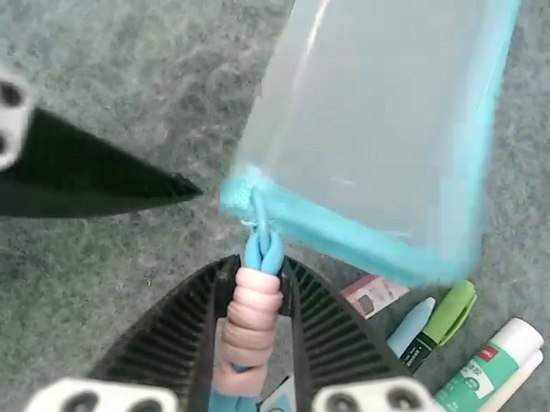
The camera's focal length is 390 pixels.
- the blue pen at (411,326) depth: 0.221m
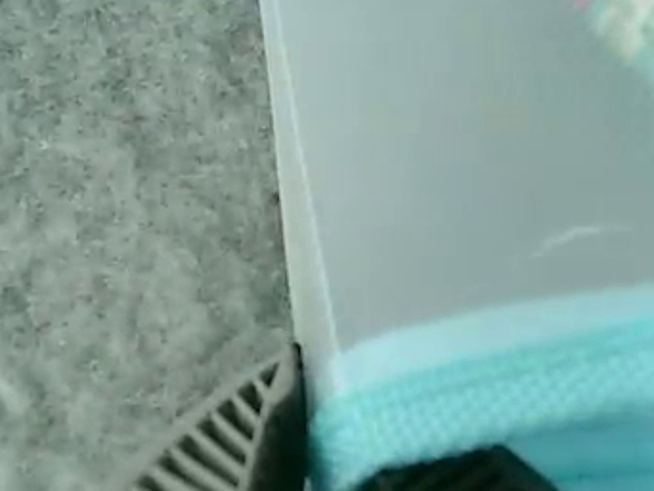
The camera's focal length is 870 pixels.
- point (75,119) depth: 0.184m
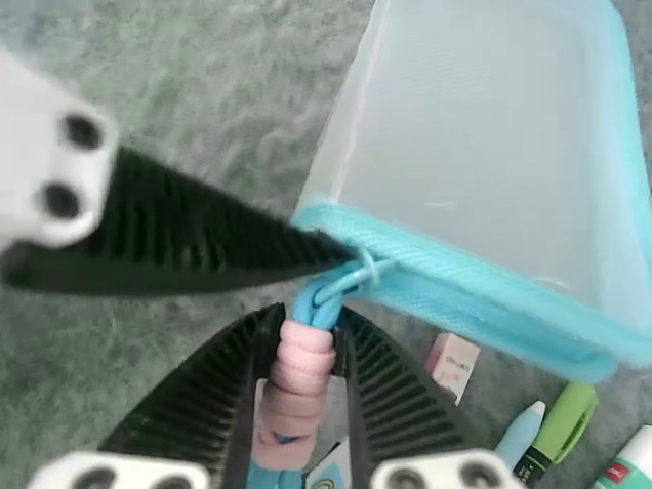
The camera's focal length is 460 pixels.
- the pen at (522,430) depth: 0.213m
